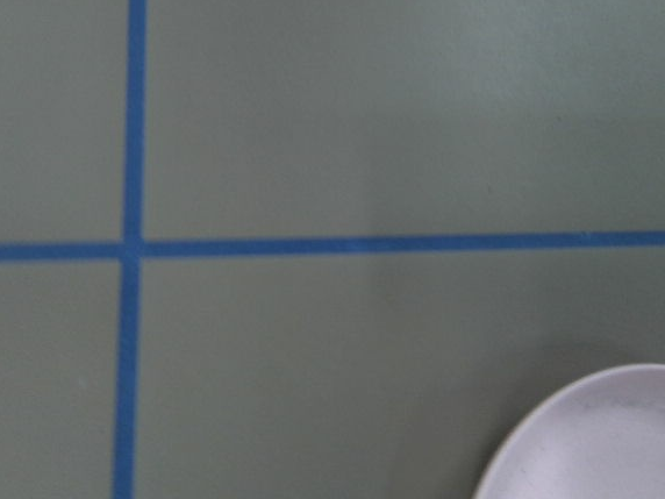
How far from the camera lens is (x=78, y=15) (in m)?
0.313

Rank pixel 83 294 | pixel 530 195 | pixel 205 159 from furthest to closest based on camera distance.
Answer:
pixel 530 195 > pixel 205 159 > pixel 83 294

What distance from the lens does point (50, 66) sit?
30.6cm

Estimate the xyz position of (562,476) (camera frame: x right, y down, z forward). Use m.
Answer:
(0.130, 0.128, 0.307)

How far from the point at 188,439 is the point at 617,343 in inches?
10.13

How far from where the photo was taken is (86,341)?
0.285 meters

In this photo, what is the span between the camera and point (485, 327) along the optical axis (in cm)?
32.1

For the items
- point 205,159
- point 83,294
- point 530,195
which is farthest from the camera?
point 530,195

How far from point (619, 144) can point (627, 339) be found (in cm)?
12.5

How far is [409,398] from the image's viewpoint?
30.7 centimetres

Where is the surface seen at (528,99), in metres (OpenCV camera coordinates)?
(0.127, -0.097, 0.350)

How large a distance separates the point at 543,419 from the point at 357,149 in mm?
189

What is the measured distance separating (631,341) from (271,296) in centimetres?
22.2

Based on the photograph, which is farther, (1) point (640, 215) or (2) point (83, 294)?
(1) point (640, 215)

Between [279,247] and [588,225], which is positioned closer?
[279,247]

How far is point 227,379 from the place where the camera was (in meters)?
0.293

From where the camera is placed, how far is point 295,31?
0.333m

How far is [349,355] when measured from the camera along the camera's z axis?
306 millimetres

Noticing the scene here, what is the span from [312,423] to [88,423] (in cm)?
11.6

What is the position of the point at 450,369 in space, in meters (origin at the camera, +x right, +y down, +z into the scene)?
(0.068, 0.069, 0.313)

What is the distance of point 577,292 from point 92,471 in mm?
292

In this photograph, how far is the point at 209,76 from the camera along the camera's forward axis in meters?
0.320

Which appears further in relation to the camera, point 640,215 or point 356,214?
point 640,215
